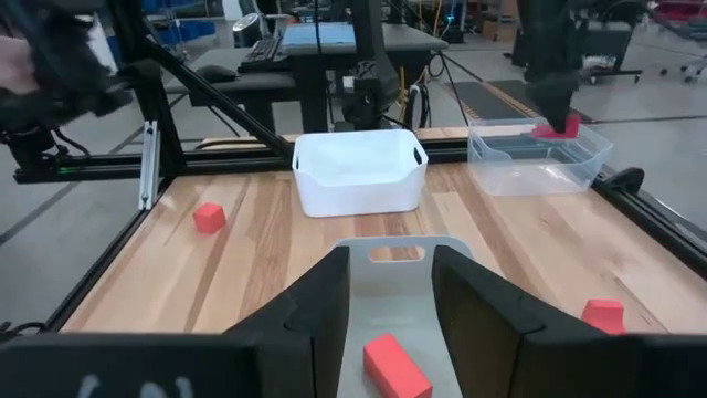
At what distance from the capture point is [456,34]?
16.474 ft

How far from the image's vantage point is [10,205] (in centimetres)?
203.9

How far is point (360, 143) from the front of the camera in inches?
23.94

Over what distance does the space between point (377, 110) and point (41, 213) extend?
224.7cm

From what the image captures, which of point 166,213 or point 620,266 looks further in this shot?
point 166,213

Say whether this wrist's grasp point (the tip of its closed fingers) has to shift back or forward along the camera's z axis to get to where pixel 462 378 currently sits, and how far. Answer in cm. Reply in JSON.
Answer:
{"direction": "back", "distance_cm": 2.7}

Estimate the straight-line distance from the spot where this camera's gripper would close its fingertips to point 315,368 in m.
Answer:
0.051

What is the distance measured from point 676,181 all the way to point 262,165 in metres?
2.676

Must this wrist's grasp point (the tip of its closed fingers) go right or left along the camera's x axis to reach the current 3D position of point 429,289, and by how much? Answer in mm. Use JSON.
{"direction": "right", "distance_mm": 67}

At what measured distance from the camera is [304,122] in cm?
106.0

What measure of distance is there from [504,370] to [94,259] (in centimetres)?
54.2

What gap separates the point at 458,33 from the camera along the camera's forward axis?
5.018 m

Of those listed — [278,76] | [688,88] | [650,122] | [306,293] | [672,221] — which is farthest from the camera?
[688,88]

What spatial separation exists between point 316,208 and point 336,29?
35.15 inches

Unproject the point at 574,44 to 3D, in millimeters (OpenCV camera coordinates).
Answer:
(271, -195, 443)

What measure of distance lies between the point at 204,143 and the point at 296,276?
44.1cm

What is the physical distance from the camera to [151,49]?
1.767ft

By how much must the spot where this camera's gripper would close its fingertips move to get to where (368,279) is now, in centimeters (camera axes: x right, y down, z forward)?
(0.0, 6.5, 27.4)

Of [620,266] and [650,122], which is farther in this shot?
[650,122]

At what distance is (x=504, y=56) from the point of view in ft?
16.954

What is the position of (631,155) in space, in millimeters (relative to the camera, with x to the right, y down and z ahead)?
(1960, -326, 2544)

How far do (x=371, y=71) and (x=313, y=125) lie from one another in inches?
19.48

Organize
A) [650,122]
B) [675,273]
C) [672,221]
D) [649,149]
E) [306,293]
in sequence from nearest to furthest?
[306,293]
[675,273]
[672,221]
[649,149]
[650,122]

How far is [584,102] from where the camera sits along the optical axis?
3.514 metres

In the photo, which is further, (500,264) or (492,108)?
(492,108)

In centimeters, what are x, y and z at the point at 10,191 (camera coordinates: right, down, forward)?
(-213.0, -5.5, 217.0)

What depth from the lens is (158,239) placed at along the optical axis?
1.631ft
